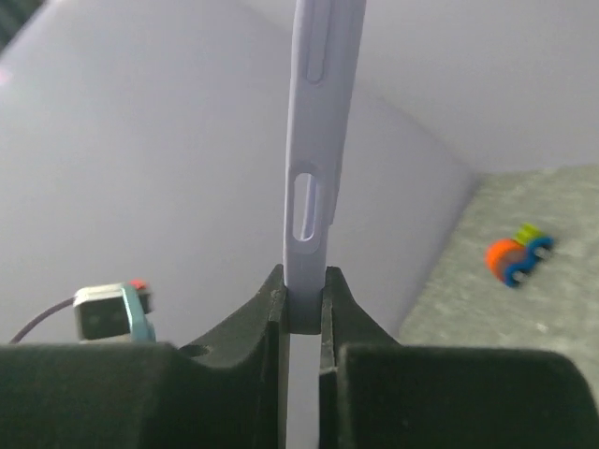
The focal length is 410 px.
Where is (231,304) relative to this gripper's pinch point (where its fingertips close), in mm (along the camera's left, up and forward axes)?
(136, -140, 663)

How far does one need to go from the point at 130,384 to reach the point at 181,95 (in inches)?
32.19

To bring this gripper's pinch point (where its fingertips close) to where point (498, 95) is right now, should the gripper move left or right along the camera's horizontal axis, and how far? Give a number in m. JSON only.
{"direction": "right", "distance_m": 0.302}

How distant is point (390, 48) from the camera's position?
666mm

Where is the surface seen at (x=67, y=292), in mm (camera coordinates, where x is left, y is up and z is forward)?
(417, -122, 757)

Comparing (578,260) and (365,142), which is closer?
(578,260)

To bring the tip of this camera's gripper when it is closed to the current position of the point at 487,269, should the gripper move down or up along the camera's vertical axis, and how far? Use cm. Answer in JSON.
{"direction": "down", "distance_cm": 6.1}

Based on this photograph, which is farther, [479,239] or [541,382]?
[479,239]

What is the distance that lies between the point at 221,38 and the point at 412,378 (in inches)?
33.89

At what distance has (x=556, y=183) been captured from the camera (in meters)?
0.64

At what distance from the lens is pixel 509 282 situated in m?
0.60

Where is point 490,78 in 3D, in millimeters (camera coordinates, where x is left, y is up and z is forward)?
(-282, 215, 575)

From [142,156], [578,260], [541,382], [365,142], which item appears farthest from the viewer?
[365,142]

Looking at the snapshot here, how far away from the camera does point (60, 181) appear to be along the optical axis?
751 millimetres

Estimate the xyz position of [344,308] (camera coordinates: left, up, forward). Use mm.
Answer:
(-11, -21, 100)

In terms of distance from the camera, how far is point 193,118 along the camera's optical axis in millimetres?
787

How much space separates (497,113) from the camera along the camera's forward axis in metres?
0.64

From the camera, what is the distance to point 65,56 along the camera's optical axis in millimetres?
746

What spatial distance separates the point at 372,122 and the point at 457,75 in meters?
0.25

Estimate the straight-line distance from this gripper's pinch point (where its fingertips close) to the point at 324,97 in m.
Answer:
0.07

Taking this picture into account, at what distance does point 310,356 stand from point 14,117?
2.316 ft

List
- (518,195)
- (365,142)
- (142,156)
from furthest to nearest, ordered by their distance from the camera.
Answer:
(365,142), (142,156), (518,195)

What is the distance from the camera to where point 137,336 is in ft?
1.21

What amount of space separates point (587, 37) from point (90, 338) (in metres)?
0.58

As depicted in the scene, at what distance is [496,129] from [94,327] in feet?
2.19

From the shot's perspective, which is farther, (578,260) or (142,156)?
(142,156)

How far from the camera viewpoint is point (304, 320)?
0.410 ft
